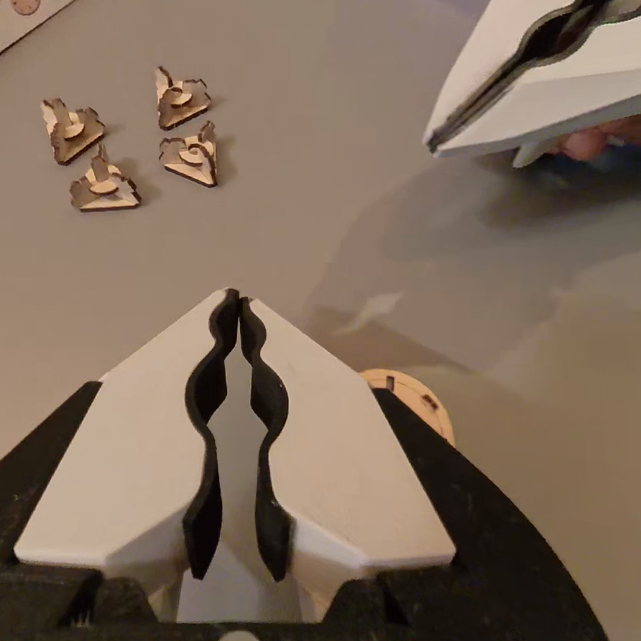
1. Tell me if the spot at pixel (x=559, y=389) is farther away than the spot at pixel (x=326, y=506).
yes
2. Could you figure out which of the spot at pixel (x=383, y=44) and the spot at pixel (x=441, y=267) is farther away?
the spot at pixel (x=383, y=44)
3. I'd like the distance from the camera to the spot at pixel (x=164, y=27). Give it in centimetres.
27.6 cm
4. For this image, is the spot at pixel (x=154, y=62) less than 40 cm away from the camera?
yes
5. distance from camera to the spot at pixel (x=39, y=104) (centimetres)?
23.4 cm
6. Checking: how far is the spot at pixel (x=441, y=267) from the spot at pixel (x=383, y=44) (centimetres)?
15.7 cm
